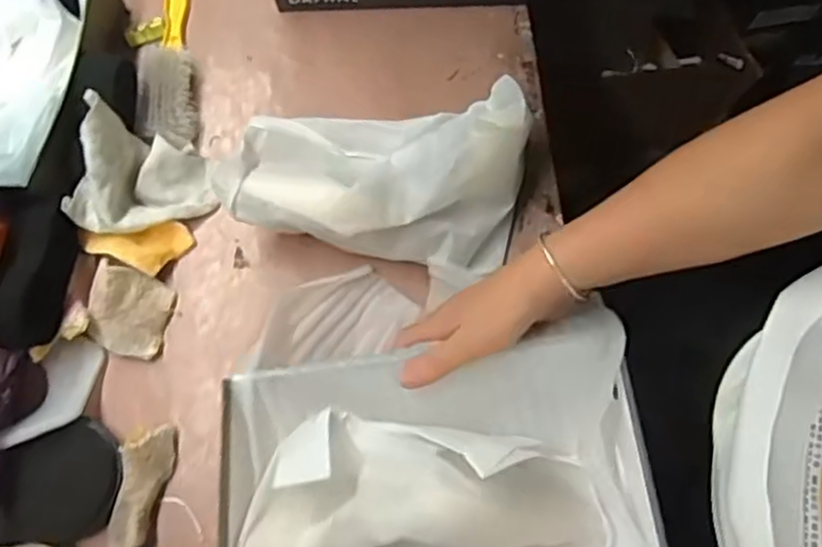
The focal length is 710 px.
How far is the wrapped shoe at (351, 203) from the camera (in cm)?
63.8
